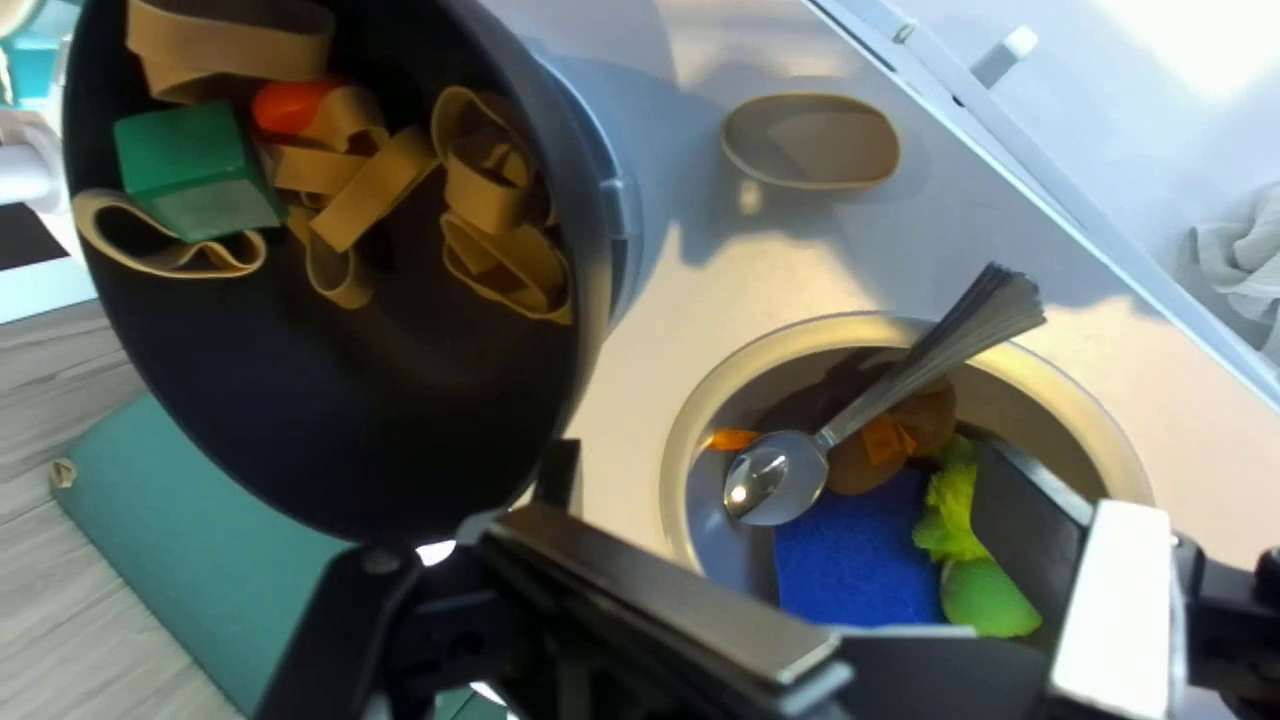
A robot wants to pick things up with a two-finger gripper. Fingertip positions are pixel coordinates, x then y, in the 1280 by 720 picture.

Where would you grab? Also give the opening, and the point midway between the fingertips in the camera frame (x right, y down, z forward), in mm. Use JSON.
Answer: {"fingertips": [[974, 228], [1013, 373]], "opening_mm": 46, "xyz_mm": [101, -18, 212]}

